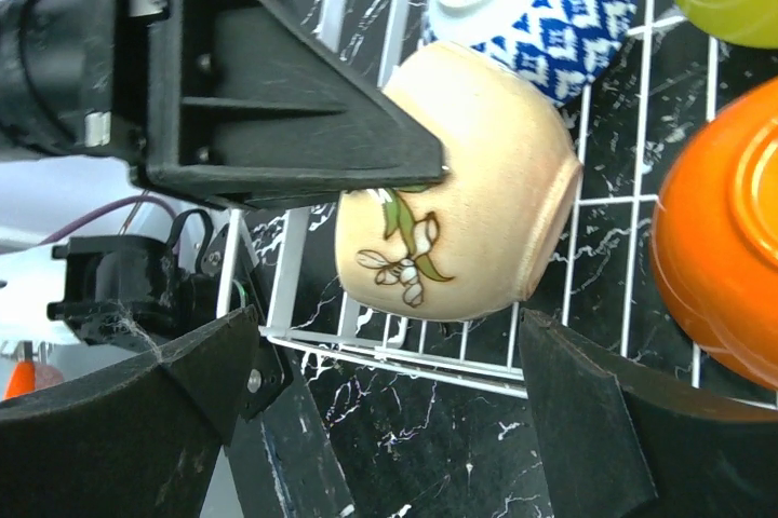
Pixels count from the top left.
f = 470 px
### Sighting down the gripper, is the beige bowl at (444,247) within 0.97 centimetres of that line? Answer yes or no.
no

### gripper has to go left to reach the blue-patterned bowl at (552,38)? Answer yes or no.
no

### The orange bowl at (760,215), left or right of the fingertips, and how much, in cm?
right by 11

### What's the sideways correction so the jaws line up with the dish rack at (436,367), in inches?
right by 1

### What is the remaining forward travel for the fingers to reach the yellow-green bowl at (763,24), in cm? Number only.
10

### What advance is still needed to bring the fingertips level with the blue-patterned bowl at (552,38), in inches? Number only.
5

